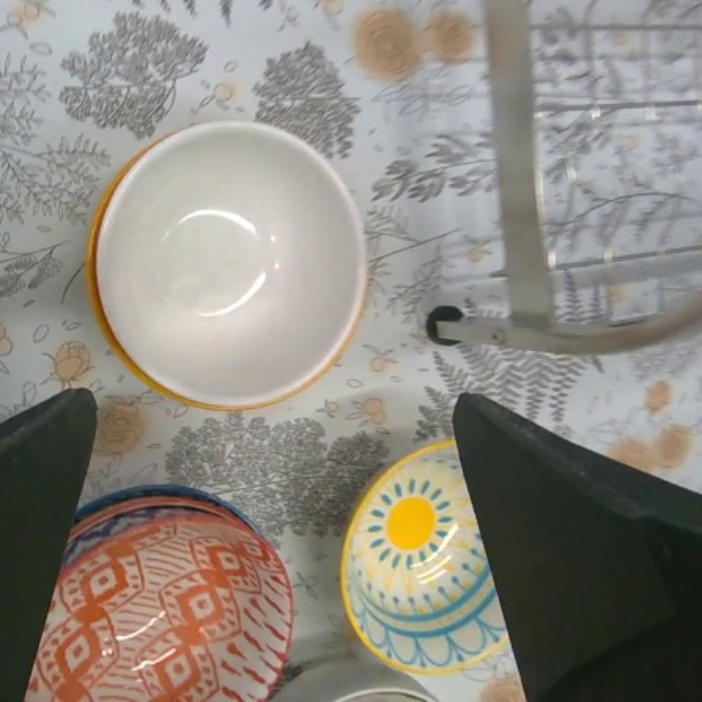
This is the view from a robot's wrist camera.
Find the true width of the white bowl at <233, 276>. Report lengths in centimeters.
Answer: I'd estimate 11.6 centimeters.
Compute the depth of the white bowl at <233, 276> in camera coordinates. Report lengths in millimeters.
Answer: It's roughly 302 millimeters from the lens.
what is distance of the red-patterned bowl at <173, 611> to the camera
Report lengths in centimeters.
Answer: 28.4 centimeters, roughly.
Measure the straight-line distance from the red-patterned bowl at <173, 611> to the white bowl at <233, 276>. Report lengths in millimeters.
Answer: roughly 160 millimeters
